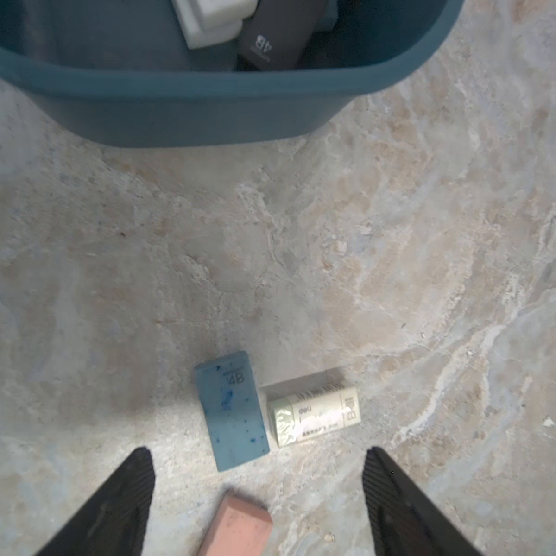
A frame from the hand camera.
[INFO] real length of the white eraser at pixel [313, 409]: 44 mm
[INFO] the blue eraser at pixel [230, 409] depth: 138 mm
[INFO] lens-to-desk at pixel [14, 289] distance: 127 mm
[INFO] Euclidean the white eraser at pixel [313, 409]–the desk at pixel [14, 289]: 137 mm
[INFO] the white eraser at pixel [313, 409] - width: 19 mm
